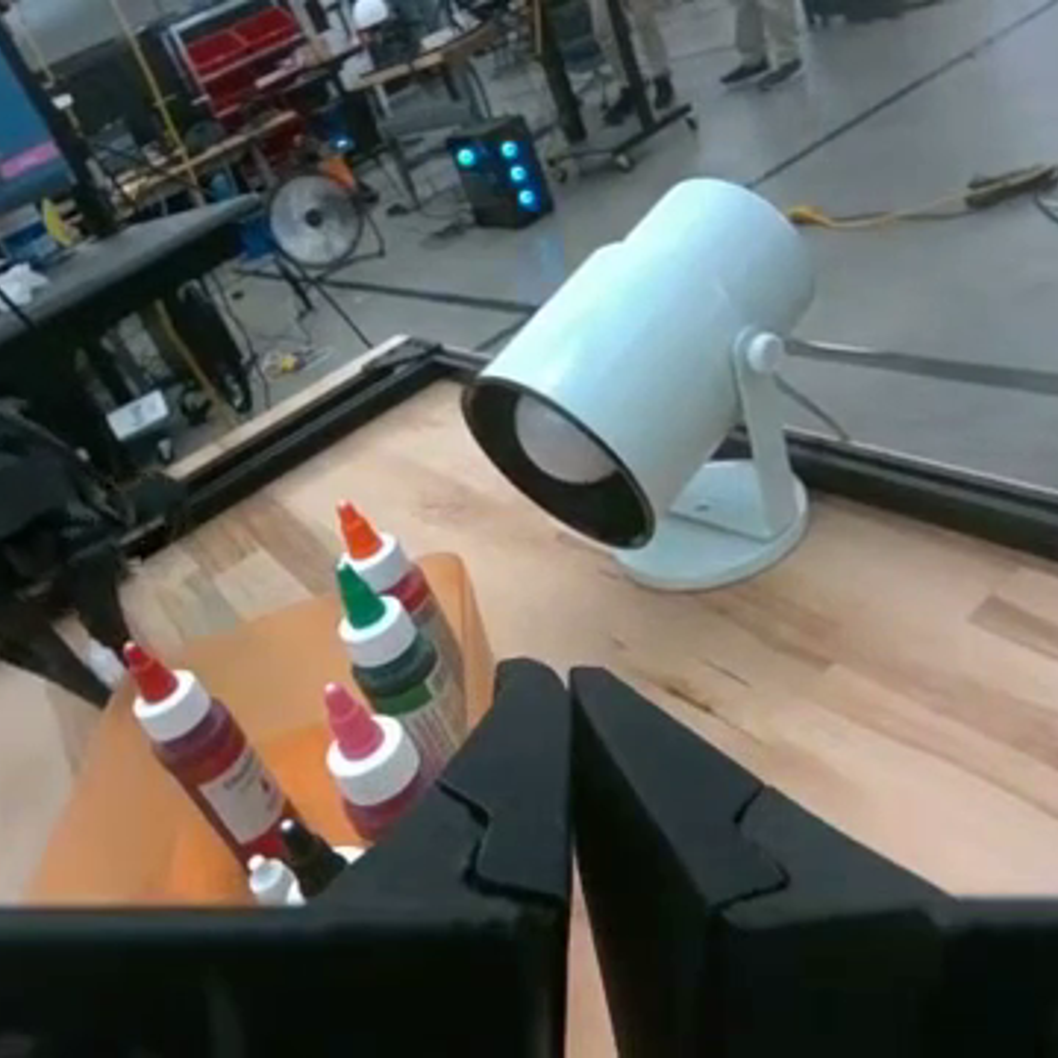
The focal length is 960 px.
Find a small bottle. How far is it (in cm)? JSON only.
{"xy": [198, 745], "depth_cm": 38.6}
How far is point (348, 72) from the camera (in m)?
4.441
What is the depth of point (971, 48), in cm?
424.3
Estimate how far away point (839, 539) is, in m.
0.468
